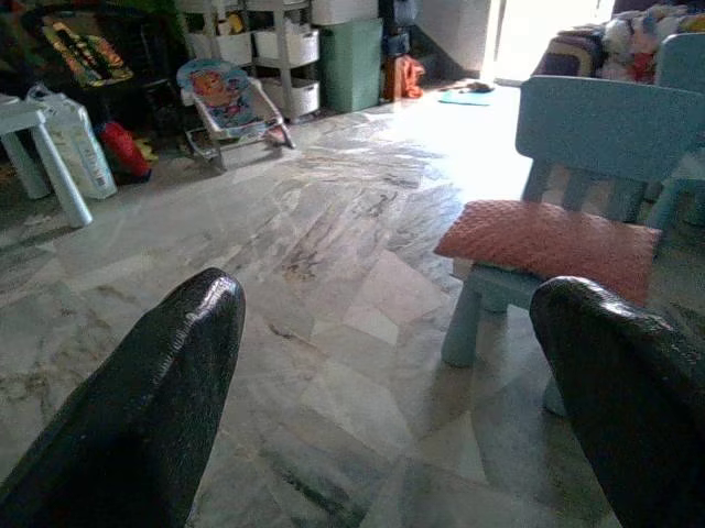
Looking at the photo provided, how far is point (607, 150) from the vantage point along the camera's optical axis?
97.8cm

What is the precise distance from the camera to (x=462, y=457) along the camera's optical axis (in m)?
0.94

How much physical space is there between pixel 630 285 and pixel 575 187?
28.6 cm

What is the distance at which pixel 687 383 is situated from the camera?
0.205 ft

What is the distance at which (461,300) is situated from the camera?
3.483 ft

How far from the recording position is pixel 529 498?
86.8 centimetres

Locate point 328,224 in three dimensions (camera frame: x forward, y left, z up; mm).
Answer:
(1727, 100, 136)

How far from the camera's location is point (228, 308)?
9.4cm

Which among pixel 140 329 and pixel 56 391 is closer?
pixel 140 329

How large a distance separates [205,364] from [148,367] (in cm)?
1.5

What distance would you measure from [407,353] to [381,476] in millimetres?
342

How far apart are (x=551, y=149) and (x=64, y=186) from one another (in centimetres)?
168.8

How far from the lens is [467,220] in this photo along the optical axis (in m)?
1.06

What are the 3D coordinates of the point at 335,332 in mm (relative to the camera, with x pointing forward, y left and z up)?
(1245, 54, -199)

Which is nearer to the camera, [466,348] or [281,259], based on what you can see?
[466,348]

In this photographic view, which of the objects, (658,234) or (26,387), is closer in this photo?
(658,234)

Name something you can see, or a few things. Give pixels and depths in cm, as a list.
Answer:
- pink pillow (551, 243): 93.7 cm
- small blue chair (595, 132): 98.1 cm

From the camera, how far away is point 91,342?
124.6 centimetres
